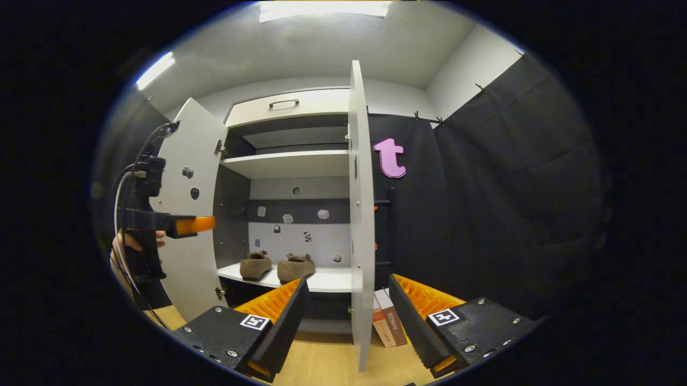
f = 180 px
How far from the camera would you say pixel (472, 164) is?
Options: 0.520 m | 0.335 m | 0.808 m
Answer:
0.808 m
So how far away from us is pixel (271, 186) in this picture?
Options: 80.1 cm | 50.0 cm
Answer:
80.1 cm
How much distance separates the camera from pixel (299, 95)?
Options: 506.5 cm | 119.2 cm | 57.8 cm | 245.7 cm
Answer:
57.8 cm
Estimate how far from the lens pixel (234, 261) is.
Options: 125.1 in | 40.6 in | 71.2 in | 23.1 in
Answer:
23.1 in
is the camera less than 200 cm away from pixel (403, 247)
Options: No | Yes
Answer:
Yes
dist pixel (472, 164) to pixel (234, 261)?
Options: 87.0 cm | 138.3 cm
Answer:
138.3 cm
